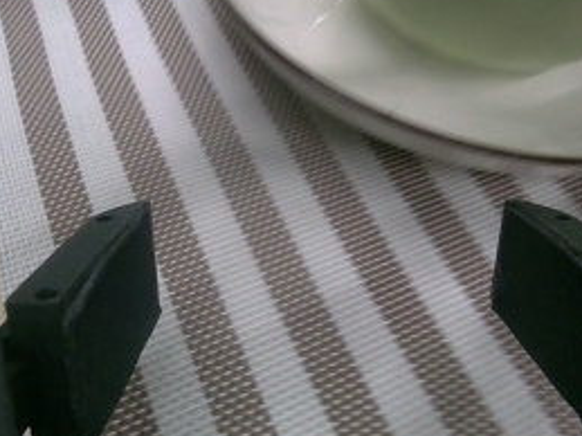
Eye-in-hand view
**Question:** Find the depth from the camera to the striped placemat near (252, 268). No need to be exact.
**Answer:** about 12 cm

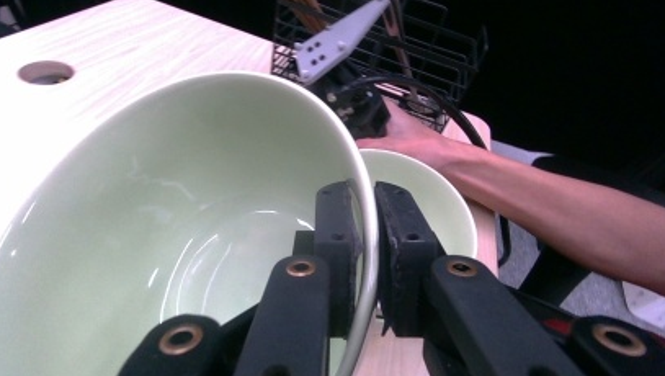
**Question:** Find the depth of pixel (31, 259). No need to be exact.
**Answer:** about 11 cm

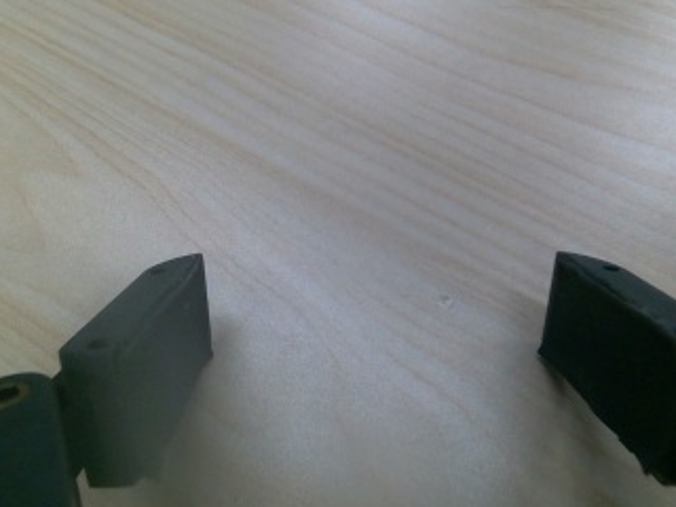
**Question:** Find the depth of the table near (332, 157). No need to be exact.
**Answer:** about 13 cm

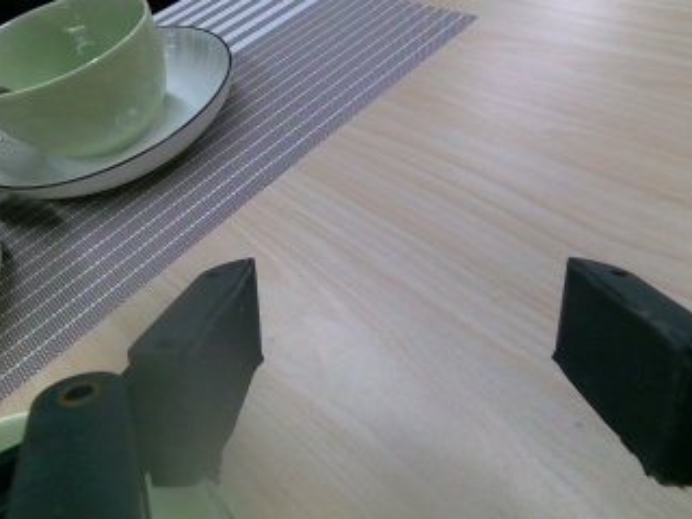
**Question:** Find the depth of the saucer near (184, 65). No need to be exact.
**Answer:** about 37 cm

